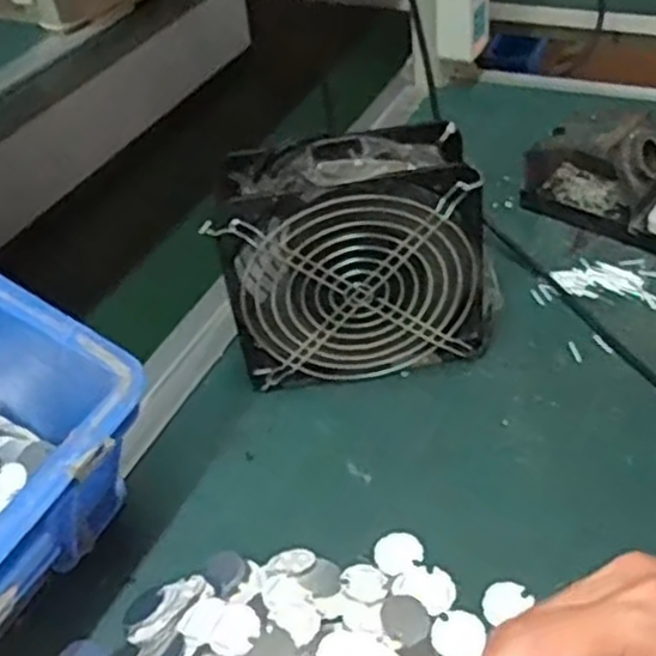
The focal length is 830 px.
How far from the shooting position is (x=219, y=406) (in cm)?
53.5

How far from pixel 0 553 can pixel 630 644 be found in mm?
243

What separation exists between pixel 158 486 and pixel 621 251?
1.171ft

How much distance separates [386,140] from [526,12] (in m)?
0.538

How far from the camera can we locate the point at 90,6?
1.090 metres

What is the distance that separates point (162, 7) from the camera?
3.598 feet

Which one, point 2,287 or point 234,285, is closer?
point 2,287

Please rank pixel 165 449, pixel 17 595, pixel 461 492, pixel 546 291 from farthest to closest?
pixel 546 291
pixel 165 449
pixel 461 492
pixel 17 595

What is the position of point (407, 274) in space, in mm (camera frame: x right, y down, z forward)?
(46, -31, 479)

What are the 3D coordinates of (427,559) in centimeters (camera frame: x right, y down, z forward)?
(5.2, 11.9, 44.0)

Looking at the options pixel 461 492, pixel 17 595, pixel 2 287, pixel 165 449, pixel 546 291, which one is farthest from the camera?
pixel 546 291

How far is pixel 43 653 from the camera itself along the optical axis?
433 millimetres

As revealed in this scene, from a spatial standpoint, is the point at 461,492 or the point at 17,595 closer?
the point at 17,595

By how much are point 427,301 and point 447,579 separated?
0.157 meters

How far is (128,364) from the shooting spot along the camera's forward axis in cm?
39.9

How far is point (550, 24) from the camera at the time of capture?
902mm

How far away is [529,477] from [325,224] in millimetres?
183

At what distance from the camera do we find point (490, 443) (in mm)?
490

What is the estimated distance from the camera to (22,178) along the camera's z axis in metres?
0.656

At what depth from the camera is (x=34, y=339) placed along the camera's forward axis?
16.22 inches

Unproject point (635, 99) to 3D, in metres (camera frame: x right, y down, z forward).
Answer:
(0.285, -0.211, 0.744)

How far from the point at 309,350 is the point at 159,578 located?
0.152 meters

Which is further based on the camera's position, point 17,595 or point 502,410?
point 502,410
